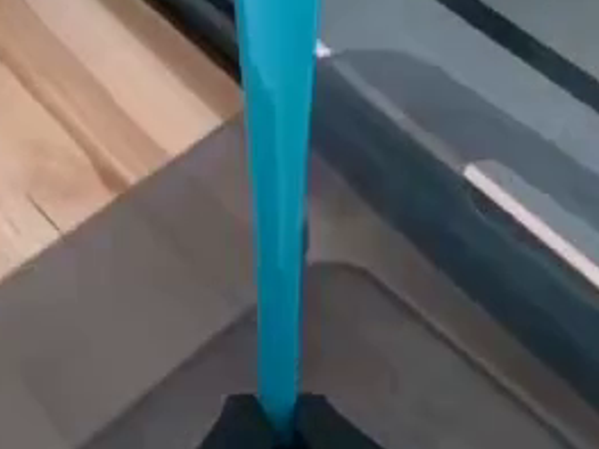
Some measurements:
[INFO] point (440, 415) or point (96, 74) in front: point (440, 415)
[INFO] point (347, 329) depth (from camera) (m): 0.24
[INFO] point (563, 247) or point (1, 12) in front: point (563, 247)
[INFO] point (586, 329) depth estimate (m): 0.21
[INFO] true distance point (440, 415) to point (53, 356) (m): 0.12
[INFO] estimated depth of point (53, 356) (m): 0.22
